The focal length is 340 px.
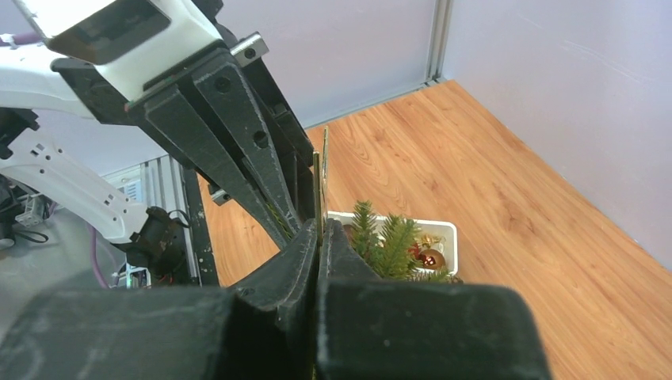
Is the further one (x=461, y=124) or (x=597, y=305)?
(x=461, y=124)

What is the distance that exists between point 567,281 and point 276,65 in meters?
0.717

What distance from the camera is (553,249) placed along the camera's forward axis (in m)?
0.598

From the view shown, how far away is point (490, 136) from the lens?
77.8cm

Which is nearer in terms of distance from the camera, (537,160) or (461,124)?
(537,160)

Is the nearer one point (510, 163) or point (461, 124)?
point (510, 163)

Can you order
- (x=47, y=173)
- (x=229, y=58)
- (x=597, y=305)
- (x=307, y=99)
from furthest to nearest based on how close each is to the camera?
(x=307, y=99) > (x=597, y=305) > (x=47, y=173) > (x=229, y=58)

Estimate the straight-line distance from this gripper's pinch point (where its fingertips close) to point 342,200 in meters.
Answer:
0.560

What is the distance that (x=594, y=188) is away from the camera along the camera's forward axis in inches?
24.85

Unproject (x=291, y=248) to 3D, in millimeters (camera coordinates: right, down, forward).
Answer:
(-13, 19, 107)

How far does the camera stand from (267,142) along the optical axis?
0.585ft

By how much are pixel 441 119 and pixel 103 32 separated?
2.581 feet

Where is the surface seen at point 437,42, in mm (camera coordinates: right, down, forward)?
(275, -384, 889)

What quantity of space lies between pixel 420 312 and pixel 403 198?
678 millimetres

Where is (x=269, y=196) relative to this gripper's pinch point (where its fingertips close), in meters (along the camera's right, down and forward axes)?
(-0.028, -0.013, 0.032)

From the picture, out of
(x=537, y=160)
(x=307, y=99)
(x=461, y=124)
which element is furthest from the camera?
(x=307, y=99)

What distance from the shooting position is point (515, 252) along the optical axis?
1.977ft

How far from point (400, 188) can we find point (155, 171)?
57.8cm

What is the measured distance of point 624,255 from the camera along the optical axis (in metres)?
0.579

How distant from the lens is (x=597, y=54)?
0.539 meters

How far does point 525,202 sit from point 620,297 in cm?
20.9

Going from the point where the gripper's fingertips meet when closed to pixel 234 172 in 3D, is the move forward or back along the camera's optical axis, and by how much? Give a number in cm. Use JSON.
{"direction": "forward", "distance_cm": 3.0}

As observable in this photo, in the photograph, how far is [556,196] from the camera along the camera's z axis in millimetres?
662

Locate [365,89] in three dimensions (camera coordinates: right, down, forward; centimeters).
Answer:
(9.0, -26.9, 92.9)

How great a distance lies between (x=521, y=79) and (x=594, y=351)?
51.1 cm

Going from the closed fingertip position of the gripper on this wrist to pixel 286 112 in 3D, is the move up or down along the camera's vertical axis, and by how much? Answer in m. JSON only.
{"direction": "up", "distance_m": 0.065}

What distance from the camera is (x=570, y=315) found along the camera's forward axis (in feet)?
1.736
